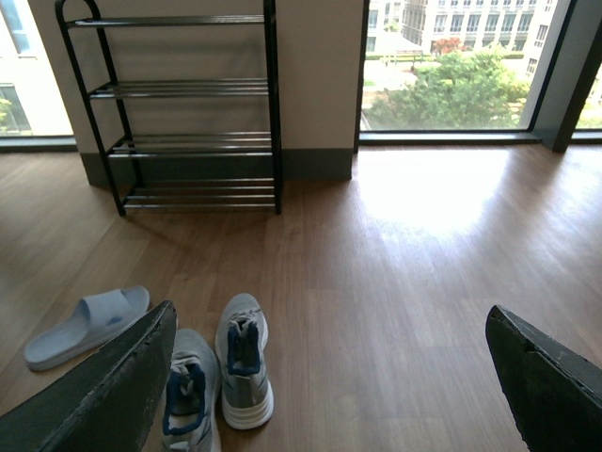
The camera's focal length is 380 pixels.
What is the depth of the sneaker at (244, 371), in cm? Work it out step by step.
Actual span ≈ 21.0 cm
Edges: (238, 295), (249, 428)
Apparent span = √((249 - 238)² + (428 - 295)²) = 133 px
Depth = focal length · actual span / apparent span = 380 · 21.0 / 133 = 60.0 cm
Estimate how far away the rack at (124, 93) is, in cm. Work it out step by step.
Actual span ≈ 51.5 cm
Edges: (85, 107), (279, 105)
Apparent span = √((279 - 85)² + (107 - 105)²) = 194 px
Depth = focal length · actual span / apparent span = 380 · 51.5 / 194 = 100.9 cm
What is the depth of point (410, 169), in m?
1.460
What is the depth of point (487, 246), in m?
1.016
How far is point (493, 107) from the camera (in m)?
1.652
